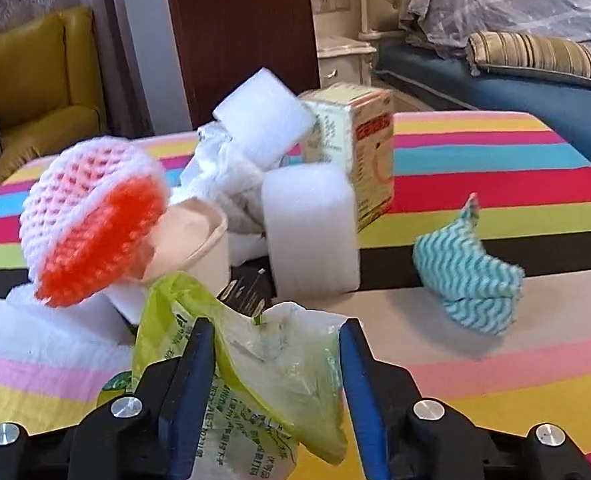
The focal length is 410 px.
<question>How far back from the lens is the cream bowl near <193, 244> (cm)? Leave out the unit.</question>
<answer>19.9</answer>
<question>Depth estimate for the white foam block near <310, 234>, please. Give it in cm. Leave out the unit.</question>
<answer>22.9</answer>
<question>Please tell me the depth of the point at <223, 145> as seen from the camera. Give it in cm. Leave out the unit.</question>
<answer>28.2</answer>
<question>Depth check: which is nearer the camera, the printed carton near <357, 154> or the crumpled yellow-green plastic bag near <267, 391>?</question>
<answer>crumpled yellow-green plastic bag</answer>
